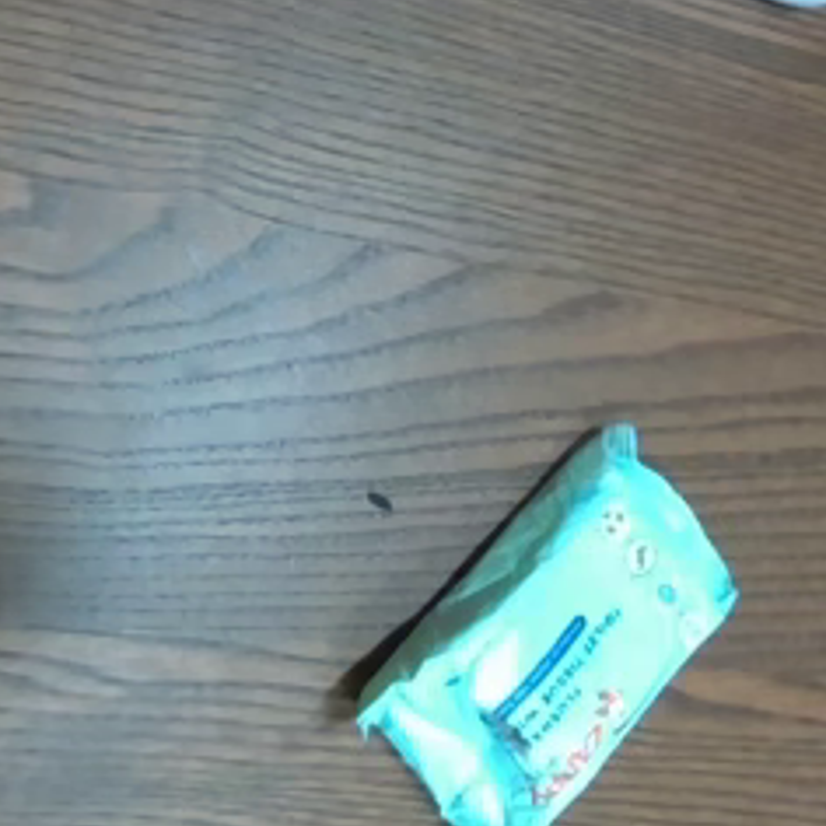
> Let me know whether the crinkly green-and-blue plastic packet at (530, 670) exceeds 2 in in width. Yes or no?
yes
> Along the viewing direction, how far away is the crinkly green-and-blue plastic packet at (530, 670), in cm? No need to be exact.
~34 cm
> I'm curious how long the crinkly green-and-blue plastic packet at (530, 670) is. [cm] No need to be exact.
~12 cm
